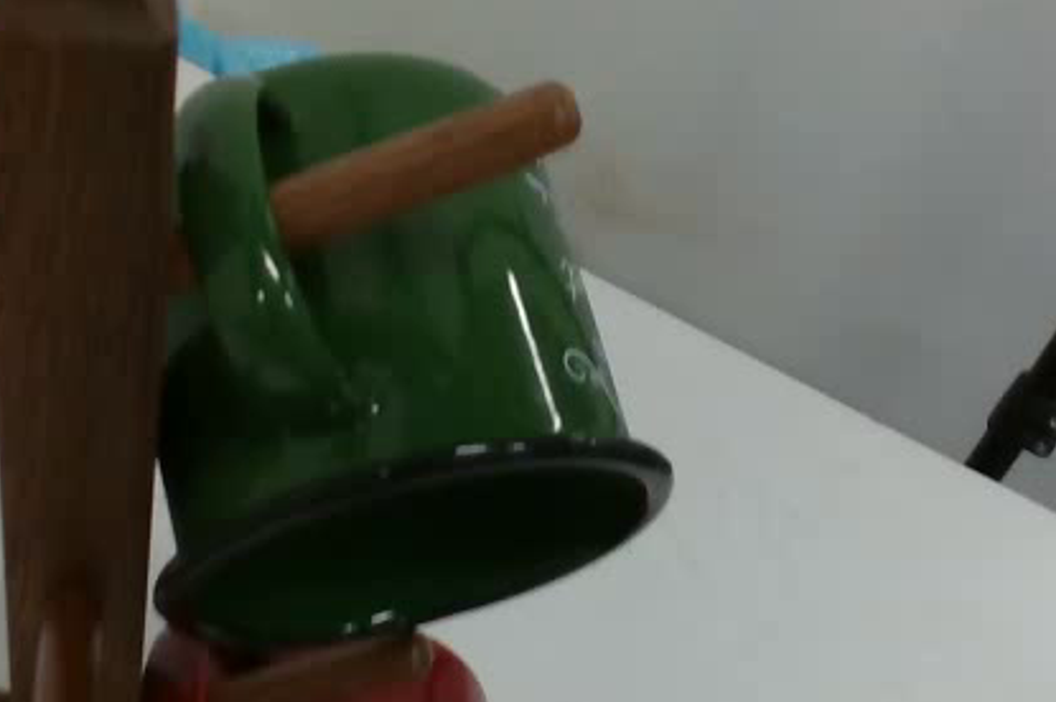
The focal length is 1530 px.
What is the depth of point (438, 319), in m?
0.233
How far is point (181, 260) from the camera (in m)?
0.208
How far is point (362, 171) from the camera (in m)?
0.206
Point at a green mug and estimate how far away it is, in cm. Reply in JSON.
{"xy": [395, 443], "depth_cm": 22.3}
